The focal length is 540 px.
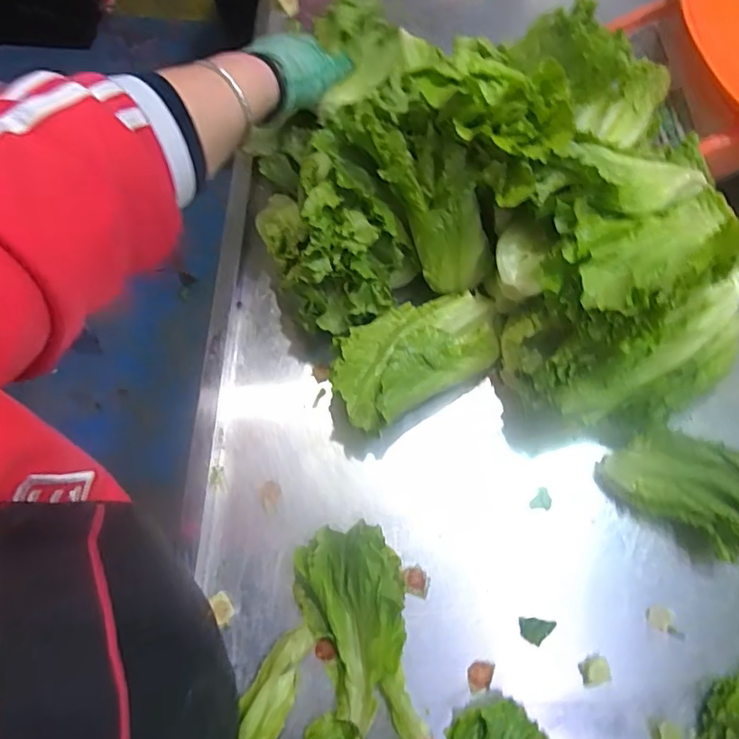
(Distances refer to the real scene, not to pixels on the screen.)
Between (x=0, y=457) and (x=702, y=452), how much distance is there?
0.469m

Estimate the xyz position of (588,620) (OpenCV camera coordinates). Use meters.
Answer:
(0.184, 0.209, 0.445)

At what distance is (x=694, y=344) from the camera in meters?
0.411

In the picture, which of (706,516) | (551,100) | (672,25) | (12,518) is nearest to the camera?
(12,518)

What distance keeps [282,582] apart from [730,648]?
0.376 metres

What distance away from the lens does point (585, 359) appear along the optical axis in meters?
0.406

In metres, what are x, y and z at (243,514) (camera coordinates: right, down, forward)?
(-0.104, 0.121, 0.469)

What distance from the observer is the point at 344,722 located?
0.410 metres

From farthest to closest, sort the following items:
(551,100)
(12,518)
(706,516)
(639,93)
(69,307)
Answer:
(639,93)
(706,516)
(551,100)
(69,307)
(12,518)

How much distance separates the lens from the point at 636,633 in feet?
1.432

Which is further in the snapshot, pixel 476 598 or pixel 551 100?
pixel 476 598

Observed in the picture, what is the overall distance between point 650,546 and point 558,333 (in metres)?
0.206

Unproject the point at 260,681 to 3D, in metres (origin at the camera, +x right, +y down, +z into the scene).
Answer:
(-0.081, 0.236, 0.426)

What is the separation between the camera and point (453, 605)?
45.1 centimetres

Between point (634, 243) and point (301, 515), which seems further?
point (301, 515)

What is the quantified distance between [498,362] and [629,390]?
0.408 feet

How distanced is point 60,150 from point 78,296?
0.251 feet

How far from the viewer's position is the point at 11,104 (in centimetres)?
28.5

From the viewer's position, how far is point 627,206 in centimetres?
43.0

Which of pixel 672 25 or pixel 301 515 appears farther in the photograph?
pixel 672 25

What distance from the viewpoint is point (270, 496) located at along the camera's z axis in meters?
0.475

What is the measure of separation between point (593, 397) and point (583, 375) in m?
0.019

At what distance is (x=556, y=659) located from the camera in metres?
0.439
